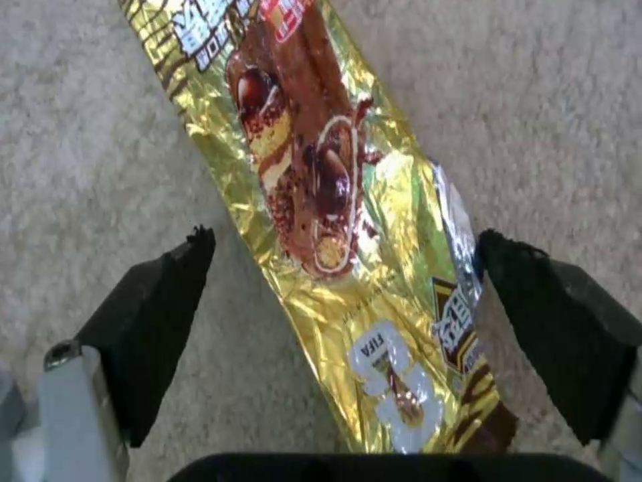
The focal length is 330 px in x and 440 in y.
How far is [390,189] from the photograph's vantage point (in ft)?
0.370

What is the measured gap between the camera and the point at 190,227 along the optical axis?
13.2 centimetres

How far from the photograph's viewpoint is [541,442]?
10.8cm

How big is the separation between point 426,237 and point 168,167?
106 mm

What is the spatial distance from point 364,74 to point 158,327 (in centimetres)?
9.4

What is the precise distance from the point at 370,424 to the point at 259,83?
0.339 feet

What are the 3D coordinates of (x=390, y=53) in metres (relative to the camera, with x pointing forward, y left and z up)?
(0.135, -0.028, 0.059)

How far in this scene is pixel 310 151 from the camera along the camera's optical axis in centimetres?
12.2

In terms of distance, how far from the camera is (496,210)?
12.1 cm

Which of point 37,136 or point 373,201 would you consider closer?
point 373,201

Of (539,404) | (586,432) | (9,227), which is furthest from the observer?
(9,227)

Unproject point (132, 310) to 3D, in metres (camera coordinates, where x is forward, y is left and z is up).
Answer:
(0.077, 0.045, -0.012)

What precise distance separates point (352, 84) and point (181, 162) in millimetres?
75

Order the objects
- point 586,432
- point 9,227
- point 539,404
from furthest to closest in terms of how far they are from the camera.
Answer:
point 9,227
point 539,404
point 586,432

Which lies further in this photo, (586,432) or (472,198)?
(472,198)

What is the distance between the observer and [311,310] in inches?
4.31

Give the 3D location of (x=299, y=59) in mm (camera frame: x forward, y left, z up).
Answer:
(129, 9, 55)

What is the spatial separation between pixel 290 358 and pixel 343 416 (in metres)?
0.028

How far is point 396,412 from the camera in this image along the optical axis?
0.097 metres

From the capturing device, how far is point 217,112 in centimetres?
13.2

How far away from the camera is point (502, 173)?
0.123m

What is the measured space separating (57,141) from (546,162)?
20.5cm
